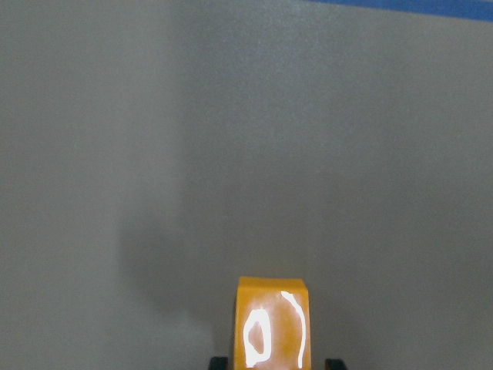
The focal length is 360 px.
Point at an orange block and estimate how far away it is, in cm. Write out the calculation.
Location: (273, 315)
Opposite edges: (235, 323), (309, 323)
Apparent size = 309 − 235 = 74 px
Real size ≈ 3.1 cm
Distance from the camera = focal length × real size ÷ apparent size = 360 × 3.1 ÷ 74 = 15.1 cm
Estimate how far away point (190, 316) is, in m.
0.173
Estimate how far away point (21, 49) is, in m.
0.176
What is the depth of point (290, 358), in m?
0.143
